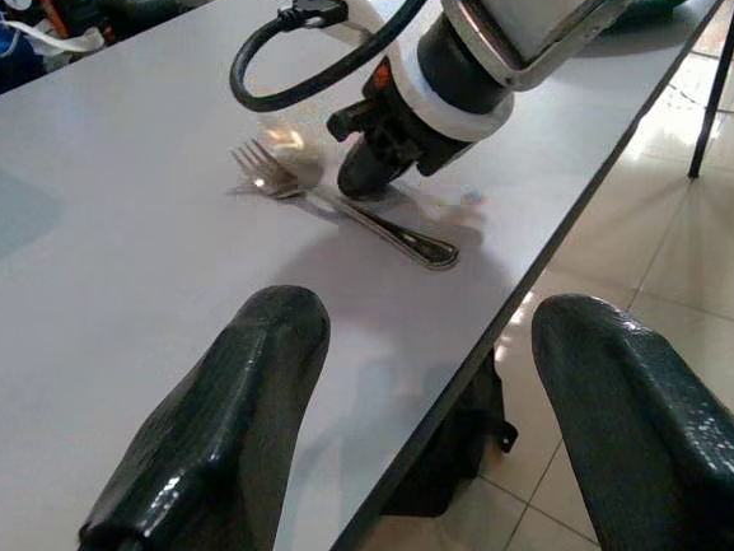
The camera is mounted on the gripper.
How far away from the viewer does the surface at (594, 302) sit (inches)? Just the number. 3.6
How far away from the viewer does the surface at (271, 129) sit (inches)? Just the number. 15.5
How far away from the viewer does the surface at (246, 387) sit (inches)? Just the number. 2.6
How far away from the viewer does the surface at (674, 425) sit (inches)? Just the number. 2.3
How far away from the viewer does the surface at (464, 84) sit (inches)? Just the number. 8.6
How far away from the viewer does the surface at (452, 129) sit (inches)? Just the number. 9.2
